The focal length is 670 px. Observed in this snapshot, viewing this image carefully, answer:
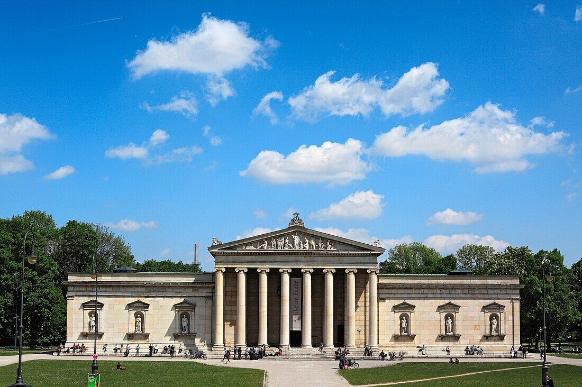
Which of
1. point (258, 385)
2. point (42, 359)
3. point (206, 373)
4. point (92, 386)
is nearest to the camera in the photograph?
point (92, 386)

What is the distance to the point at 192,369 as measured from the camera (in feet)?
209

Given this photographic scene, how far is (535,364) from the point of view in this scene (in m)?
71.6

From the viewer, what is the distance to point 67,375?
5456cm

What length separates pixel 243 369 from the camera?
64.8 meters

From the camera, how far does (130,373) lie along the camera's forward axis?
58219 millimetres

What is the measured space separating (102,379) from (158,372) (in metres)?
7.79

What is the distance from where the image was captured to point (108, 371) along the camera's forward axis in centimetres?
5950

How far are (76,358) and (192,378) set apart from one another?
2757cm

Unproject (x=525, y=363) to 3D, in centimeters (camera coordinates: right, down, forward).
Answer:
(2555, 1852, 7250)

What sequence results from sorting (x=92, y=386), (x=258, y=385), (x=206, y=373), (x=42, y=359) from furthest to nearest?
(x=42, y=359), (x=206, y=373), (x=258, y=385), (x=92, y=386)

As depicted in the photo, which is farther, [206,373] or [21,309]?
[206,373]

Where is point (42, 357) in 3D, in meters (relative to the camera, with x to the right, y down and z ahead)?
(-28.79, 18.94, 77.00)

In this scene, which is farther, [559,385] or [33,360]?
[33,360]

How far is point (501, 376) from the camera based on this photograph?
57.9m

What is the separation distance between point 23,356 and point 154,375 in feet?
88.7

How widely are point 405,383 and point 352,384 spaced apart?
4.24m

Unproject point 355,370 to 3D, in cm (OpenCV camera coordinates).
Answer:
(638, 1741, 6550)

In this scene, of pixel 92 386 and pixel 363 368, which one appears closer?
pixel 92 386

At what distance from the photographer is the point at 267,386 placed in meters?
48.2

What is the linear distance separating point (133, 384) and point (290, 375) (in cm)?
1529

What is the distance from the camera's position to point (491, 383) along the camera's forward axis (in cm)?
5194

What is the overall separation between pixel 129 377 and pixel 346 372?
2051 centimetres
